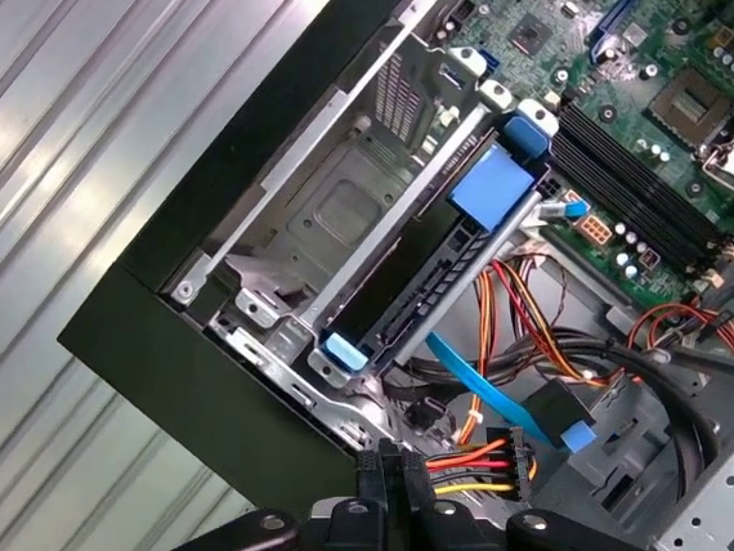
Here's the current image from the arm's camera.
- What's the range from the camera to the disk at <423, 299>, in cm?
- 19.9 cm
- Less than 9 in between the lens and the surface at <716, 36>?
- no
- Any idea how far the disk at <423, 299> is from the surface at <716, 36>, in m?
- 0.292 m
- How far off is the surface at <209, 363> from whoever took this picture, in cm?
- 17.6 cm
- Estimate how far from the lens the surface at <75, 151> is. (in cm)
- 35.0 cm
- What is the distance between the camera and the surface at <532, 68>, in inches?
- 13.0 in
